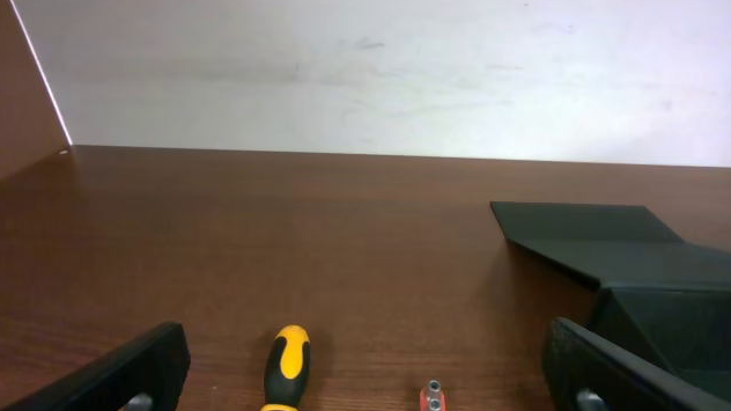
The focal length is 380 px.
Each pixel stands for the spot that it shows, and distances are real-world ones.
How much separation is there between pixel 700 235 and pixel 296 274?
469 mm

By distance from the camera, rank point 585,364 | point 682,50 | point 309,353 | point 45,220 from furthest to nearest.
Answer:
1. point 682,50
2. point 45,220
3. point 309,353
4. point 585,364

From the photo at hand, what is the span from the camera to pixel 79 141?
2.126 feet

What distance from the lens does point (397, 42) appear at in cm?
54.1

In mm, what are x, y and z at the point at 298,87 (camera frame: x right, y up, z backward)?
(-103, 182, -580)

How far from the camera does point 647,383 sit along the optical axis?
0.202 feet

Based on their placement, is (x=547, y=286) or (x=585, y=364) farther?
(x=547, y=286)

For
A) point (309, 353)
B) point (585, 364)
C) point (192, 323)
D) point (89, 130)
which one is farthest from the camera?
point (89, 130)

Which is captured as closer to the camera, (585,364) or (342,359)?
(585,364)

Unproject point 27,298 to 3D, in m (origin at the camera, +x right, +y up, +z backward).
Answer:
(-0.307, -0.084, -0.339)

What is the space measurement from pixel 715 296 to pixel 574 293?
0.118 m

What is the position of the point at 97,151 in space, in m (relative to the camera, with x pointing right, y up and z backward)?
(-0.452, 0.092, -0.630)

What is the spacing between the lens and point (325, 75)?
1.870ft

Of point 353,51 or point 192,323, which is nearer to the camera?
point 192,323

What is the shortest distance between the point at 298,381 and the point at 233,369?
0.066 metres

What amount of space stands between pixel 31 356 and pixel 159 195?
0.255m

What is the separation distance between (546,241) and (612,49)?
321mm

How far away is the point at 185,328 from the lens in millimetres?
312

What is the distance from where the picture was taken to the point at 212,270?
1.227 ft

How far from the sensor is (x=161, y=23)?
1.794 feet

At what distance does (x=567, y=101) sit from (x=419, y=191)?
276 millimetres

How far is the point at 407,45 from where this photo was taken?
543 millimetres

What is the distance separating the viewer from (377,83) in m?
0.571
